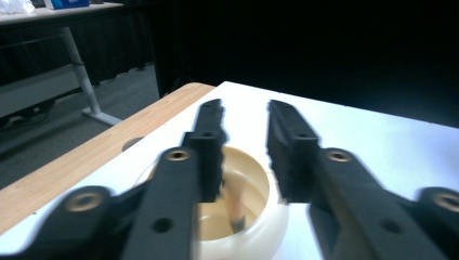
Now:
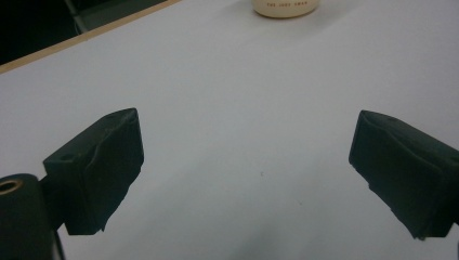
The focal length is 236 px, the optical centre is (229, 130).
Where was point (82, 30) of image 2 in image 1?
out of view
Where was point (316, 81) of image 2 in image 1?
out of view
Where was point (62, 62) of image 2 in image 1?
out of view
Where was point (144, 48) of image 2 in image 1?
out of view
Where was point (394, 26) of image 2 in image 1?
out of view
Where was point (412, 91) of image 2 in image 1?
out of view
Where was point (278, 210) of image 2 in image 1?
out of view
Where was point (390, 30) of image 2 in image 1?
out of view
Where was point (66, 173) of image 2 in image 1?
on the gripper
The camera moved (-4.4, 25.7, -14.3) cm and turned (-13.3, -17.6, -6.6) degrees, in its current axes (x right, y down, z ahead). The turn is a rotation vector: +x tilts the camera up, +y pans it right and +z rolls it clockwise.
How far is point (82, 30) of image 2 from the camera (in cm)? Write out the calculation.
Same point in image 1: out of view, so can't triangulate
Depth by eye ~ 147.0 cm
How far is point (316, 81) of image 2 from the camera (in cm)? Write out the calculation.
Same point in image 1: out of view, so can't triangulate
Depth by eye ~ 22.7 cm
